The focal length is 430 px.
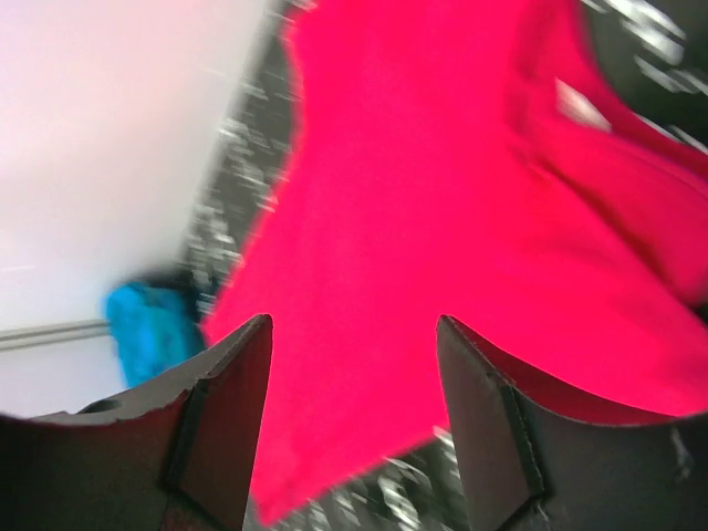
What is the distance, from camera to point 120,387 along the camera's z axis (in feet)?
2.872

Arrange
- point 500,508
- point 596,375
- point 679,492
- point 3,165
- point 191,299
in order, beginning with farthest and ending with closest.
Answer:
point 191,299, point 3,165, point 596,375, point 500,508, point 679,492

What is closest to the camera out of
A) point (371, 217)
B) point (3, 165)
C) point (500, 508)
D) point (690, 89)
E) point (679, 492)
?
point (679, 492)

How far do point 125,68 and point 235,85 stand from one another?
5.09 inches

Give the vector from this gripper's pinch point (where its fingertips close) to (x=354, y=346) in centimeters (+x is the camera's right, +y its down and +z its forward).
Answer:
(-0.2, 5.5, 27.4)

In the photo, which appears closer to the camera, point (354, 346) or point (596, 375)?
point (596, 375)

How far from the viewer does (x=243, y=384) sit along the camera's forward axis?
0.112m

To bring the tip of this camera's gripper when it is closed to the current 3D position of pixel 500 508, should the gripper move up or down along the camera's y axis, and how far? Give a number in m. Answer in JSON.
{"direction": "down", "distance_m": 0.028}

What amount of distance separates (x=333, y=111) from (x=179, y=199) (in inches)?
15.26

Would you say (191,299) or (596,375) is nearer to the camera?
(596,375)

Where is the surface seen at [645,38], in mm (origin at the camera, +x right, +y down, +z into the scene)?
(145, -117, 217)

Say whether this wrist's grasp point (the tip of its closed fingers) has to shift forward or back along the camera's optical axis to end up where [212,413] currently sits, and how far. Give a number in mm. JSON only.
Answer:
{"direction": "back", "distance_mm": 60}

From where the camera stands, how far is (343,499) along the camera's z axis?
0.464 metres

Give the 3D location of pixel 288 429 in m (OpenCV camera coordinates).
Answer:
(-0.089, 0.202, 0.546)

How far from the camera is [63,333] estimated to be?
2.813ft

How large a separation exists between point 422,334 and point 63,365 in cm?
81.3

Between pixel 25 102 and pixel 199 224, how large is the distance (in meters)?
0.310

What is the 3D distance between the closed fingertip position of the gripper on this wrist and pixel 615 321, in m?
0.164

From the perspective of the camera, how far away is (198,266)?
765 mm

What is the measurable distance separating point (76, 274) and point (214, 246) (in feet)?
0.865

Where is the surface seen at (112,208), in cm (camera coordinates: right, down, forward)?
(-37.2, -9.3, 64.9)

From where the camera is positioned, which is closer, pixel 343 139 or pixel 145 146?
pixel 343 139

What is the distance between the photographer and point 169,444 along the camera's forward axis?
0.227ft

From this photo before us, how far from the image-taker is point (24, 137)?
499 mm

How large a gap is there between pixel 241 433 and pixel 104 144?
1.862 feet

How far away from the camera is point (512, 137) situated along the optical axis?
272 millimetres

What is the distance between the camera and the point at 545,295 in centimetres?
26.4
